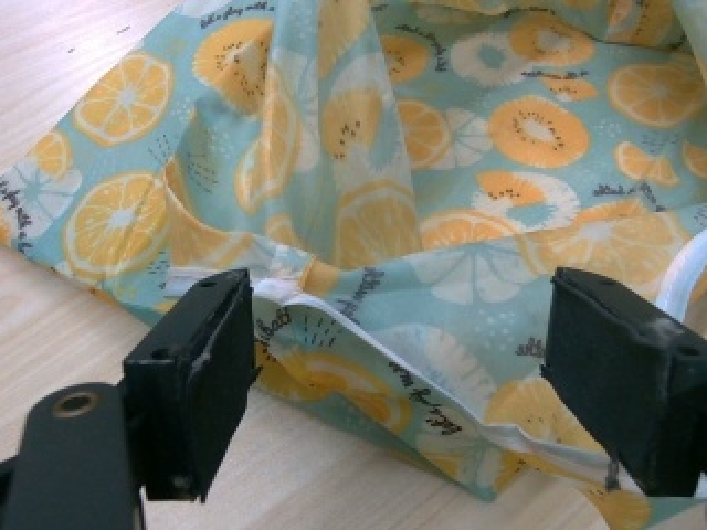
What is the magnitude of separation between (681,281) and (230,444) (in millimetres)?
150

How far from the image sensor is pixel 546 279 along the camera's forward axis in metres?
0.138

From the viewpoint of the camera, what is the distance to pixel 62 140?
0.748 feet

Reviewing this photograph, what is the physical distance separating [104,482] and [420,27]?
27.6cm

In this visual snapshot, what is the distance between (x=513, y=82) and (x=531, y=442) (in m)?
0.213

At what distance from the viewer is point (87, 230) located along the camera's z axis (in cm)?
20.7

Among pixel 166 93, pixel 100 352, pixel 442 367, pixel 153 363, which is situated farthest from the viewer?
pixel 166 93

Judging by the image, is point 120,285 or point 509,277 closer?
point 509,277

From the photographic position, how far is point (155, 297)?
0.617ft

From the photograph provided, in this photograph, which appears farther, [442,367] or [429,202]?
[429,202]

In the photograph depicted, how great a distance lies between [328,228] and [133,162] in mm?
104

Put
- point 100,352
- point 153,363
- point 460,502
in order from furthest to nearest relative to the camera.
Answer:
point 100,352 > point 460,502 > point 153,363

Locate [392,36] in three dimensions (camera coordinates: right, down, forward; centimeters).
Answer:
(2.2, -12.7, 26.6)

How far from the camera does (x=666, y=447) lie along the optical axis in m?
0.068

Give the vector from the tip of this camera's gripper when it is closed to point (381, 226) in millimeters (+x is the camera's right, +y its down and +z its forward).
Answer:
(-2, -17, 73)

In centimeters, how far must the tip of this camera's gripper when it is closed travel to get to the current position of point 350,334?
1.9

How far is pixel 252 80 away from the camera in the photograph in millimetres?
218

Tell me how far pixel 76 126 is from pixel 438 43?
0.193 m

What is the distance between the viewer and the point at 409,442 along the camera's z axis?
5.97 inches

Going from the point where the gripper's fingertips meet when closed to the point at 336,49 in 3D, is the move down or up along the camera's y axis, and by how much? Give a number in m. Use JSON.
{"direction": "up", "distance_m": 0.082}

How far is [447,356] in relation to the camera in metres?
0.129

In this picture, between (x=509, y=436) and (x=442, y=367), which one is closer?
(x=509, y=436)

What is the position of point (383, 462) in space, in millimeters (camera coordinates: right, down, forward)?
(10, 67, 162)

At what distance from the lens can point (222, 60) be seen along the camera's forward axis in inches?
8.80

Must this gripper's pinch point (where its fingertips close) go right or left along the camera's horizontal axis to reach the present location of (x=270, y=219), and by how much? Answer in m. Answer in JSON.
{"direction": "left", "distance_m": 0.040}

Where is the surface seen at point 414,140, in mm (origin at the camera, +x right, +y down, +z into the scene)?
(30, -62, 238)

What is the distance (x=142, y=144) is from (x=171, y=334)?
0.174 m
